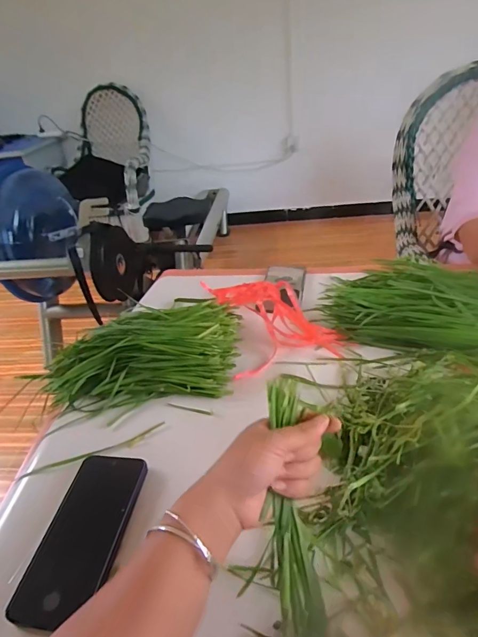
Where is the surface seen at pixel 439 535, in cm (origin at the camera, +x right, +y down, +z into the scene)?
(17.7, 19.3, 36.2)

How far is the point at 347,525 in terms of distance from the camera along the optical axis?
386mm

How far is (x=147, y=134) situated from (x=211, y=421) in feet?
8.410

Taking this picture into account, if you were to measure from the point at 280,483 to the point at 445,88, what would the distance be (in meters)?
1.257

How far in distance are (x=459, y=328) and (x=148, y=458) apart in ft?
1.445

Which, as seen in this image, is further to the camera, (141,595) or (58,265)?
(58,265)

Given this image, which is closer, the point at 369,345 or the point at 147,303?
the point at 369,345

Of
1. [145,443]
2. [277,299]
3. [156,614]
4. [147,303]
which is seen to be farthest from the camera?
[147,303]

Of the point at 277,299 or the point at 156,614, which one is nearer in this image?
the point at 156,614

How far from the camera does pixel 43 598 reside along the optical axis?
13.92 inches

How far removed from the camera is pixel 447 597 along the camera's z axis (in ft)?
1.097

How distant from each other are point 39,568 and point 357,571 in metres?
0.289

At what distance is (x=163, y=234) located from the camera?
2792mm

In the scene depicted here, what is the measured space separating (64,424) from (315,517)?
339 mm

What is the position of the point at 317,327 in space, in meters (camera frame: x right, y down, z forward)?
(0.124, 0.014, 0.648)

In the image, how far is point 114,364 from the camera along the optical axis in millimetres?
567

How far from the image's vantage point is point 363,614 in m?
0.334

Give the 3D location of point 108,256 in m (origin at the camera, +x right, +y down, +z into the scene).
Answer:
(-0.390, -0.186, 1.223)

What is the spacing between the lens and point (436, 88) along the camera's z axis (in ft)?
3.824

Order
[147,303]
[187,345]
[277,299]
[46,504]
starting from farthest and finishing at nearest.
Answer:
[147,303], [277,299], [187,345], [46,504]

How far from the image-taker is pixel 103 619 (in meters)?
0.272

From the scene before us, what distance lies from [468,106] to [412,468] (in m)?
1.208

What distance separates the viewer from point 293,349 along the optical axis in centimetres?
62.4
